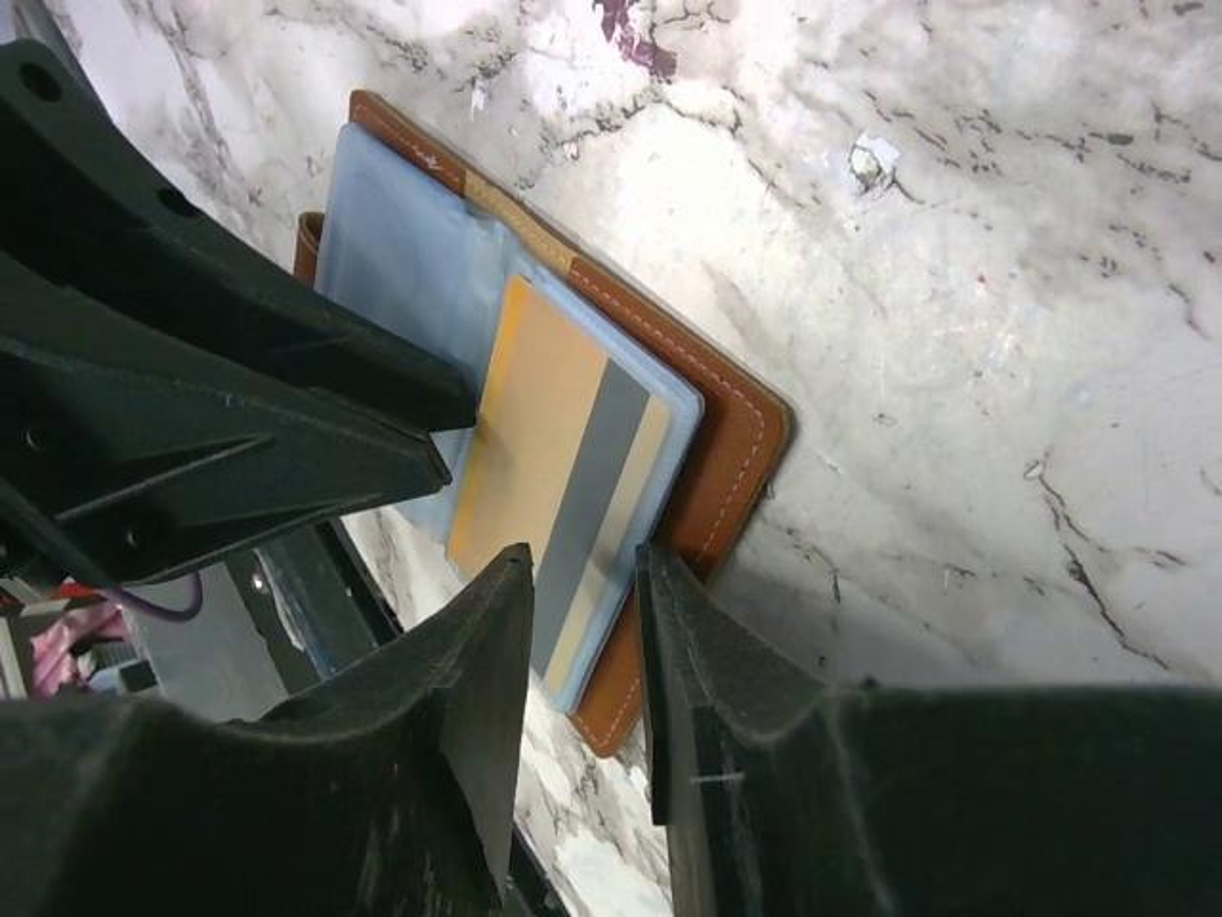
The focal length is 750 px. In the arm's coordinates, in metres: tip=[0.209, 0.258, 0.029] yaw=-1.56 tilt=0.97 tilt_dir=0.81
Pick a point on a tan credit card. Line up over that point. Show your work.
Tan credit card: pixel (569, 430)
Where the gripper would land: (615, 552)
Offset right in the image ≈ -0.013 m
Offset up in the image ≈ 0.024 m
Image right, in the arm's axes = (cos(yaw), sin(yaw)) = (cos(-1.56), sin(-1.56)) = (0.011, -1.000)
Image up, in the arm's axes = (-sin(yaw), cos(yaw)) = (1.000, 0.011)
Move = offset right * image right + offset up * image up = -0.013 * (0.011, -1.000) + 0.024 * (1.000, 0.011) = (0.024, 0.013) m
New position = tip + move = (0.209, 0.258) + (0.024, 0.013) = (0.233, 0.271) m
Distance to move = sqrt(0.024^2 + 0.013^2) = 0.027 m
Lined up already (within 0.02 m)? 0.027 >= 0.02, so no
